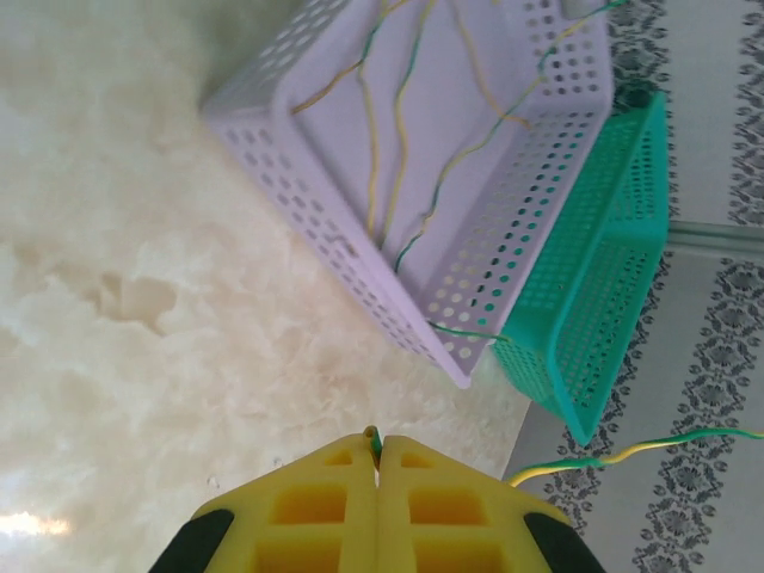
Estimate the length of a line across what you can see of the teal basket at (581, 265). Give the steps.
True size: about 36.3 cm
Edge pixels: (539, 402), (659, 93)
Apparent size = sqrt((659 - 539)^2 + (402 - 93)^2) = 331 px
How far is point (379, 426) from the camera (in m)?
0.415
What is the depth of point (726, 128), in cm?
55.2
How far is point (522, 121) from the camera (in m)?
0.487
